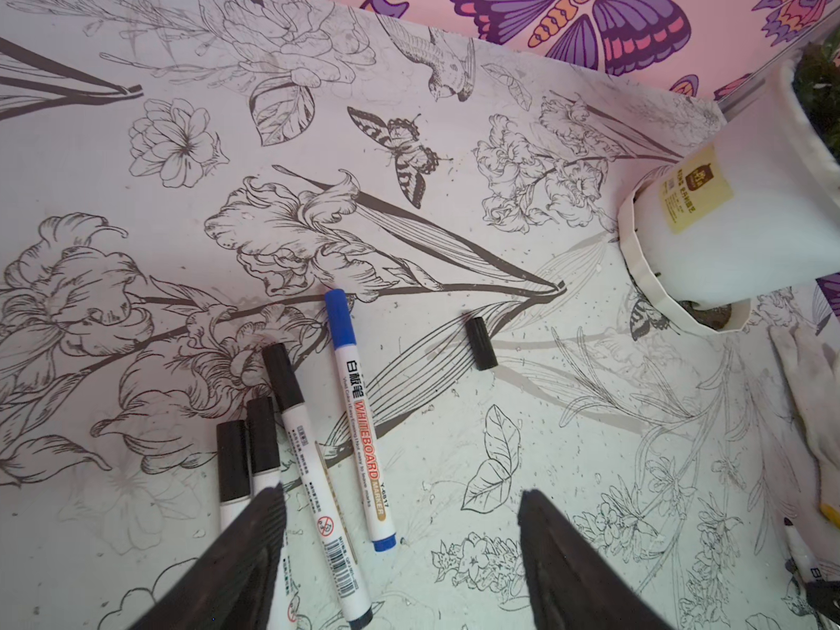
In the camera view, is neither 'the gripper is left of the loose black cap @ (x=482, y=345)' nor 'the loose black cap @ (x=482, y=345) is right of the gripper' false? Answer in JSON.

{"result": "yes"}

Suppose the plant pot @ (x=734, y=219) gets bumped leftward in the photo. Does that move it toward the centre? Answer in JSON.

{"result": "yes"}

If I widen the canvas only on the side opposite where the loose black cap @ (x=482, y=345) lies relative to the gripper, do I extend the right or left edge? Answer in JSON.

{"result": "left"}

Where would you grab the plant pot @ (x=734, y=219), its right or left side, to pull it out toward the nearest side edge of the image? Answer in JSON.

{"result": "right"}

